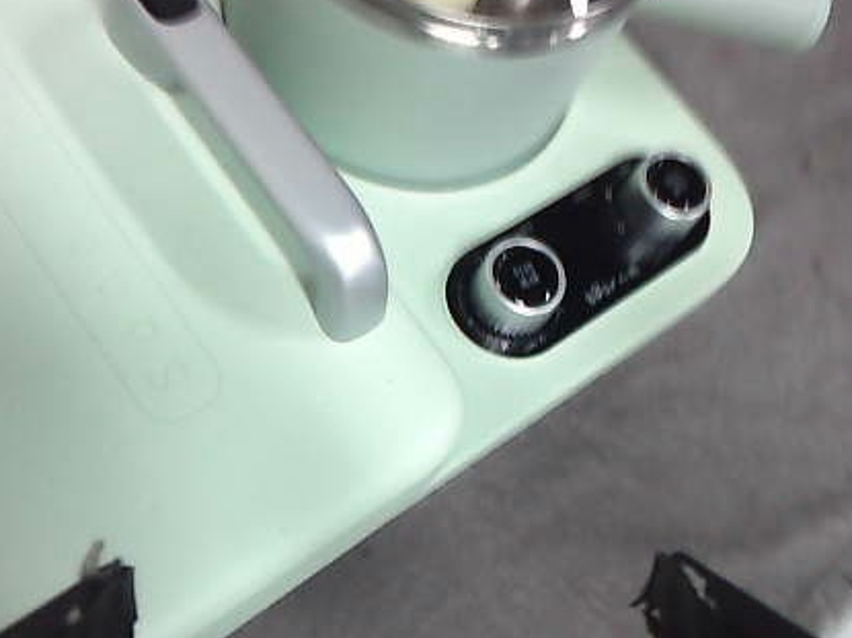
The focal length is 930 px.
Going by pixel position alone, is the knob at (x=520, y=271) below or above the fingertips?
above

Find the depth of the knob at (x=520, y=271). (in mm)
348

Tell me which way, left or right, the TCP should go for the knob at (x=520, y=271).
right

